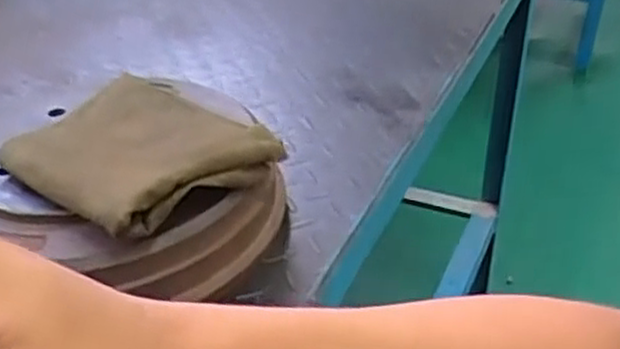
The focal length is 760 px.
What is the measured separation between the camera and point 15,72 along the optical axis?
0.799 m

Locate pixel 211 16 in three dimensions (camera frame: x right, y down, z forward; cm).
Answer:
(-11.9, -19.1, 92.8)

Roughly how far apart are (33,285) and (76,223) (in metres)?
0.225

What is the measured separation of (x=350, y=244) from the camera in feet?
1.750

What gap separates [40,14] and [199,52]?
25.0 cm

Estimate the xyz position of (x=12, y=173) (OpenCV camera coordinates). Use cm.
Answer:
(-19.1, -0.1, 48.9)

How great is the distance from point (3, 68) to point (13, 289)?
640 mm

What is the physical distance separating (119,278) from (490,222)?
949mm

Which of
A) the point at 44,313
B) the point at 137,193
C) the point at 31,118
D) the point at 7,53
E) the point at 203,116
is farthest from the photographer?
the point at 7,53

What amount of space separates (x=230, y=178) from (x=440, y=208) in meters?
0.919

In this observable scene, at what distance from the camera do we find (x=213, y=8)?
3.079 ft

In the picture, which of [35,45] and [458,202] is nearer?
[35,45]

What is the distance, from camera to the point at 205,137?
480 millimetres

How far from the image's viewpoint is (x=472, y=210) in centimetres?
134.7

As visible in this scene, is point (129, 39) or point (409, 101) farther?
point (129, 39)

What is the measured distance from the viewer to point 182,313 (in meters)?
0.283

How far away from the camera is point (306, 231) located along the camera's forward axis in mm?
556

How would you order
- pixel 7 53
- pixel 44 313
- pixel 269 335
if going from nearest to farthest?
pixel 44 313 → pixel 269 335 → pixel 7 53

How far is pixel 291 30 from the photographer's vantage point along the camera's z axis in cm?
83.9

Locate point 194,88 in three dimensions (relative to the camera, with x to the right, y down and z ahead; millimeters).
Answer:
(-93, -69, 613)

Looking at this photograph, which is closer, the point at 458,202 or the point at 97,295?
the point at 97,295

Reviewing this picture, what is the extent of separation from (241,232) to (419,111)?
269mm

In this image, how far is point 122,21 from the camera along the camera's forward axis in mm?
902
